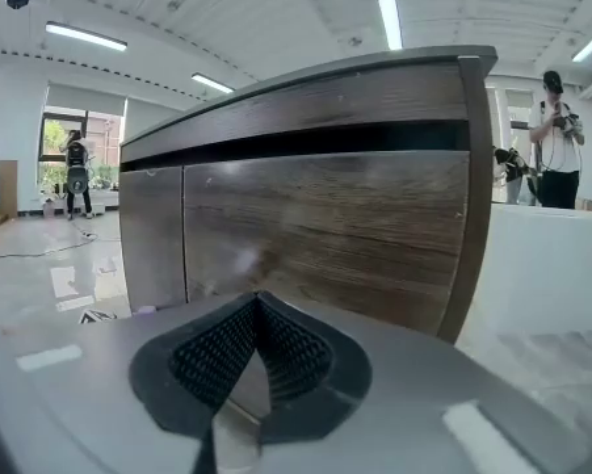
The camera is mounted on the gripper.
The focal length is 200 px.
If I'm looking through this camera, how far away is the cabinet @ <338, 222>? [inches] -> 7.0 inches, roughly.
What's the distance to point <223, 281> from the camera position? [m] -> It's 0.270 metres away.
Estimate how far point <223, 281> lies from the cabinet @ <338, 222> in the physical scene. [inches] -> About 7.1 inches.
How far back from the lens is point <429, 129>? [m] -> Looks like 0.135 metres.
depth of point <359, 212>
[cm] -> Roughly 16.7 centimetres from the viewpoint.
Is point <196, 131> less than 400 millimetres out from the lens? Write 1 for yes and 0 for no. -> 1
